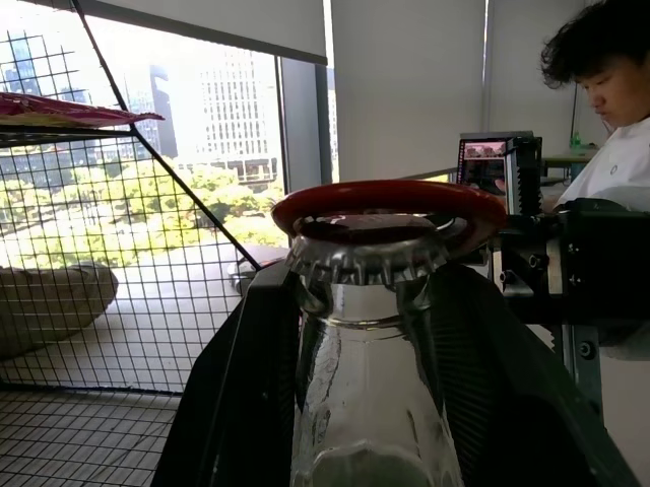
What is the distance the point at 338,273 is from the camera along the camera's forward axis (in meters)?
0.07

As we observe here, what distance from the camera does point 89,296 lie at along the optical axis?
0.43 meters

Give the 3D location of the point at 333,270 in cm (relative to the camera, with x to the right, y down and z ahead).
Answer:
(0.2, 0.5, 7.3)

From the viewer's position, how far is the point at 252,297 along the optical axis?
76mm

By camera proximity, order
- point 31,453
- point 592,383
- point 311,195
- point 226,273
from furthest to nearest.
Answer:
point 226,273, point 31,453, point 592,383, point 311,195

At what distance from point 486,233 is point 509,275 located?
3.48 inches

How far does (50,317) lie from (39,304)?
16mm

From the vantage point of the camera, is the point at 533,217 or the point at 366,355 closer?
the point at 366,355

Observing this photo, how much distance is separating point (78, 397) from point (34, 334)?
0.11 meters

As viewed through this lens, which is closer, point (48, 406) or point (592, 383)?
point (592, 383)

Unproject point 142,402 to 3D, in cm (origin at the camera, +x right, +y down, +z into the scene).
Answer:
(-13.3, 11.8, 29.6)

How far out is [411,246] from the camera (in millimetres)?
71

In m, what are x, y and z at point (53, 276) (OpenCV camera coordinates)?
(-0.266, 0.033, 0.397)

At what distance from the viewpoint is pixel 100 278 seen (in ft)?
1.47

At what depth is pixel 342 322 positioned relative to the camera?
0.08 m

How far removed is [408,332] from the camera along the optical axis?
0.08 metres

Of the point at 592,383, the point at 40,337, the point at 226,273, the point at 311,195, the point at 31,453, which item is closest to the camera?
the point at 311,195

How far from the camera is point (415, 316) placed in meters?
0.08

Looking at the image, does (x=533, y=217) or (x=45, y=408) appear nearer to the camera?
(x=533, y=217)

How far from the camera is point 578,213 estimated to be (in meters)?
0.13

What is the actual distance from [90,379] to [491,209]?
0.36 m
